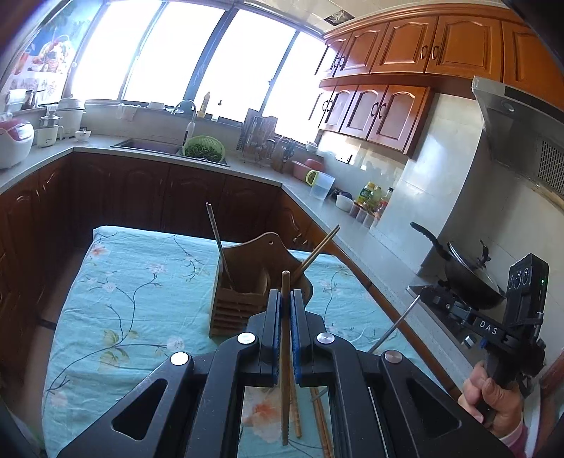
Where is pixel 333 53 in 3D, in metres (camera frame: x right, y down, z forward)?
(0.439, -1.526, 1.343)

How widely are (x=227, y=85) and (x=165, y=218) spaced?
117.2 cm

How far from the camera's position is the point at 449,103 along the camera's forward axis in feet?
2.33

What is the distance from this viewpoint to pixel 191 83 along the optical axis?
1.33 metres

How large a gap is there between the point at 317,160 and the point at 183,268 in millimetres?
1766

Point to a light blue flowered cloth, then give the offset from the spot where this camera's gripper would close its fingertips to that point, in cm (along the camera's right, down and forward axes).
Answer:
(141, 282), offset (-28.1, 5.6, 25.3)

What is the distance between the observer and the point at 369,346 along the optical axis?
0.42 meters

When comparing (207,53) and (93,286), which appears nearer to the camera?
(93,286)

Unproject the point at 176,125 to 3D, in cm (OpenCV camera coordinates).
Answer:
(-78.4, -84.3, 140.7)

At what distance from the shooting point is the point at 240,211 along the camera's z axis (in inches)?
54.32

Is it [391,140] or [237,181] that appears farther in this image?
[237,181]

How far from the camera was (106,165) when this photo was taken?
92.3cm

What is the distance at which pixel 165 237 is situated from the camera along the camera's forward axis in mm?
538

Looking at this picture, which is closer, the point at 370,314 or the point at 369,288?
the point at 370,314

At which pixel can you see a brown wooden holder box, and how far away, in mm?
(243, 282), 312 mm

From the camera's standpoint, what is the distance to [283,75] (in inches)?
62.16

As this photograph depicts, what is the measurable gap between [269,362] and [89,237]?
1.57 metres

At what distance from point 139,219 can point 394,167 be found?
1604mm

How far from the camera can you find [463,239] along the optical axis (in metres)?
0.83
